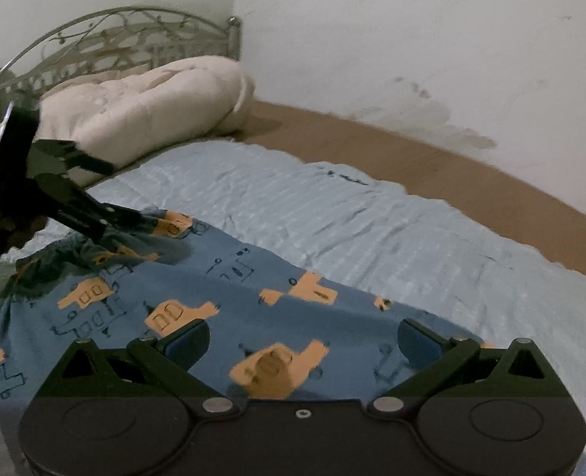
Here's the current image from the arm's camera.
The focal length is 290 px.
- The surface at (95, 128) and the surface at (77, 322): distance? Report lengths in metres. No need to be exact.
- Around 0.44 metres
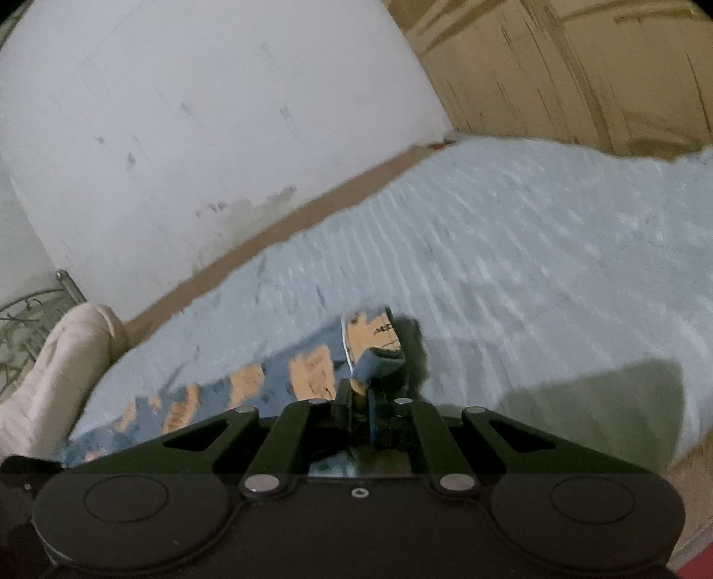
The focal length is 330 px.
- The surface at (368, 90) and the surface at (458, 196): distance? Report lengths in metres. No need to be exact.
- Around 1.05 metres
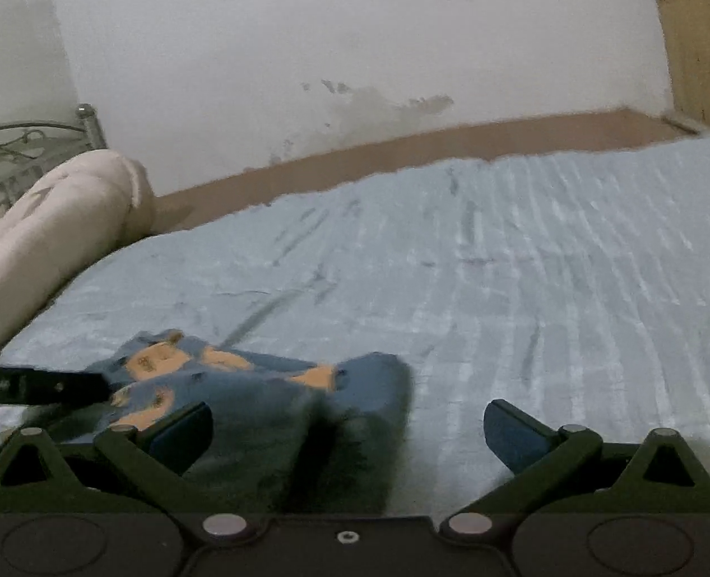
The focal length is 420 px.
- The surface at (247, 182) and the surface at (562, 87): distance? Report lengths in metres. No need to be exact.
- Around 1.00 metres
